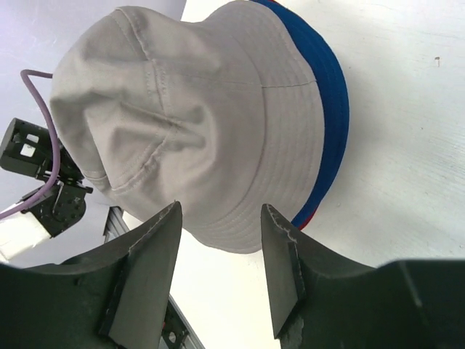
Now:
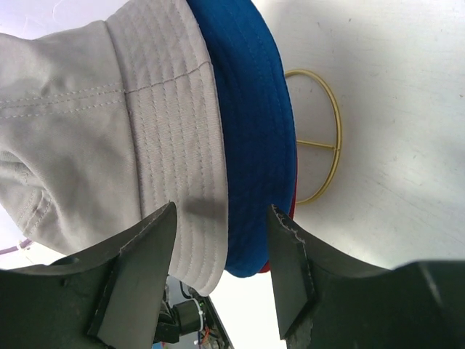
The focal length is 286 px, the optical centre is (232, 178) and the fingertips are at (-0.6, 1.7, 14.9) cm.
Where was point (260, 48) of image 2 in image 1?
[334, 79]
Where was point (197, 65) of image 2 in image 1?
[308, 81]
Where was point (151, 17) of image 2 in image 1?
[264, 37]
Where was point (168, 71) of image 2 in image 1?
[287, 79]
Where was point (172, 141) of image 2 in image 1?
[290, 126]
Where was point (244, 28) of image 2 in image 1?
[325, 64]
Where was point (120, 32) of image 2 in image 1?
[243, 41]
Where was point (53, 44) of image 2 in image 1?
[208, 37]
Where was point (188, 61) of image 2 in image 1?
[300, 77]
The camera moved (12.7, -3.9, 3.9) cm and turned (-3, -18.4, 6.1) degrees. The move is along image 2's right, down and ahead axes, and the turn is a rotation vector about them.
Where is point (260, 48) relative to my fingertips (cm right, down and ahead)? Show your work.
In image 1: (334, 79)
Lens distortion: small
Without the rotation = (334, 79) rotated by (3, 18.4, -6.1) degrees = (444, 23)
Parallax in x = 444 - 260 = 184 px
Pixels from centre = 444 - 232 = 212 px
Depth = (focal length × move right - pixels from centre × move ahead) / parallax = (286 × 12.7 - 212 × 3.9) / 184 = (3632.2 - 826.8) / 184 = 2805.4 / 184 = 15.2 cm
Right of the camera = (x - centre x) × depth / focal length = (260 - 232) × 15.2 / 286 = 1.5 cm
Down from the camera = (y - centre y) × depth / focal length = (48 - 178) × 15.2 / 286 = -6.9 cm
From the fingertips = (right, down, depth) - fingertips = (1.5, -6.9, 15.2) - (-0.6, 1.7, 14.9) = (2.1, -8.6, 0.3) cm
Between the fingers? no
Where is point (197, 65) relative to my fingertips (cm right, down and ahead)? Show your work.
In image 1: (308, 81)
Lens distortion: small
Without the rotation = (308, 81) rotated by (3, 18.4, -6.1) degrees = (408, 33)
Parallax in x = 408 - 197 = 211 px
Pixels from centre = 408 - 232 = 176 px
Depth = (focal length × move right - pixels from centre × move ahead) / parallax = (286 × 12.7 - 176 × 3.9) / 211 = (3632.2 - 686.4) / 211 = 2945.8 / 211 = 14.0 cm
Right of the camera = (x - centre x) × depth / focal length = (197 - 232) × 14.0 / 286 = -1.7 cm
Down from the camera = (y - centre y) × depth / focal length = (65 - 178) × 14.0 / 286 = -5.5 cm
From the fingertips = (right, down, depth) - fingertips = (-1.7, -5.5, 14.0) - (-0.6, 1.7, 14.9) = (-1.1, -7.2, -0.9) cm
Between the fingers? no
